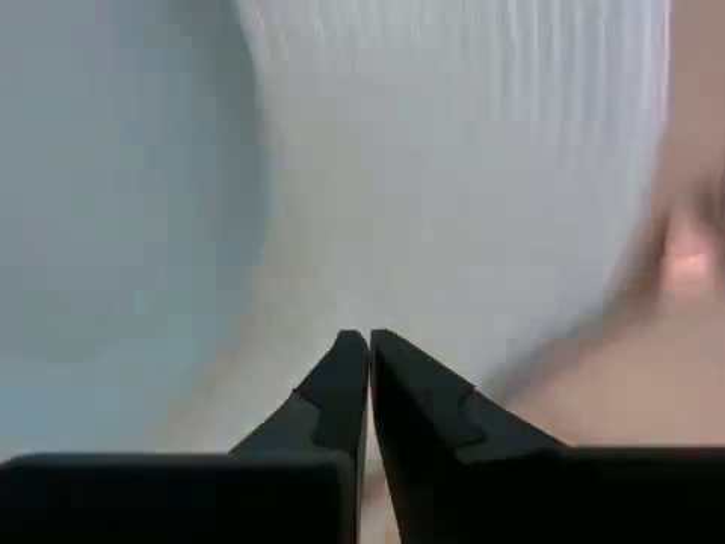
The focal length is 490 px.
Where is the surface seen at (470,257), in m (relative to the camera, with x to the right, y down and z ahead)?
(0.033, -0.004, 0.154)

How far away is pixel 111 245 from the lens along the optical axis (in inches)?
6.49

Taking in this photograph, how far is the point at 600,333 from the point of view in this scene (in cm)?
15.5

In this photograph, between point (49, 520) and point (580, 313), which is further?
point (580, 313)

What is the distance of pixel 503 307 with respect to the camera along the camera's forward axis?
0.513 feet

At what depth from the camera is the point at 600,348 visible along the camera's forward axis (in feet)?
0.512

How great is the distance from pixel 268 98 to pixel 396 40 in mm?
42

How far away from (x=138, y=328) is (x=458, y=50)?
13.8 centimetres

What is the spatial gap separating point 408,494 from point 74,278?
14.6cm

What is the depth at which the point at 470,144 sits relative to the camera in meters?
0.148

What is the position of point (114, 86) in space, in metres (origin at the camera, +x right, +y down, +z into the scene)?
(-0.081, -0.061, 0.156)

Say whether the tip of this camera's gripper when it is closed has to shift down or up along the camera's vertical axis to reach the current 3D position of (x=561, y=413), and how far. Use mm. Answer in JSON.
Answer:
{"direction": "down", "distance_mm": 27}

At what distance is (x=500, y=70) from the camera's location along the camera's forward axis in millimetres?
145

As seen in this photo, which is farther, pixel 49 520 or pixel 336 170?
pixel 336 170

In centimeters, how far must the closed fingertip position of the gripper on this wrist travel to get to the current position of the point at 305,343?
5.9

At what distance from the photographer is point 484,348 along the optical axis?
0.159 metres

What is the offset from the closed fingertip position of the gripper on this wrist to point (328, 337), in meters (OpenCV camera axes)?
(-0.016, 0.004, 0.053)

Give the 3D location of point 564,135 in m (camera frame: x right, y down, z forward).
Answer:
(0.059, -0.040, 0.146)

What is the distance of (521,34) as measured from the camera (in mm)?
143

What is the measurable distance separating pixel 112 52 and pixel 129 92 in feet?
0.045

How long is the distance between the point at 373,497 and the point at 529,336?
0.077 meters

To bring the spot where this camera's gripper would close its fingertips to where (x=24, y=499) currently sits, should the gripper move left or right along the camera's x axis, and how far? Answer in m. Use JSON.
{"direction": "left", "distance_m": 0.028}

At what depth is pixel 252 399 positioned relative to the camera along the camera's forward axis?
0.550 feet

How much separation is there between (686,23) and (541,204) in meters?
0.061
